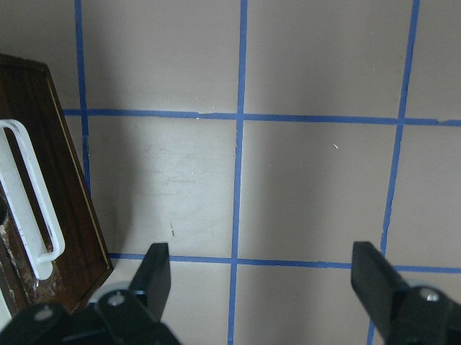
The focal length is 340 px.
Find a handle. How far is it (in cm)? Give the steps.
Position in the image: (40, 259)
Opposite edges: (1, 120), (52, 269)
Apparent size = √((52 − 1)² + (269 − 120)²) = 157 px
Physical size ≈ 17.9 cm
Depth = focal length × physical size ÷ apparent size = 340 × 17.9 ÷ 157 = 38.8 cm
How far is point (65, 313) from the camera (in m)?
0.099
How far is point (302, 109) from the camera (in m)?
0.496
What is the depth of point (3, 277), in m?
0.333
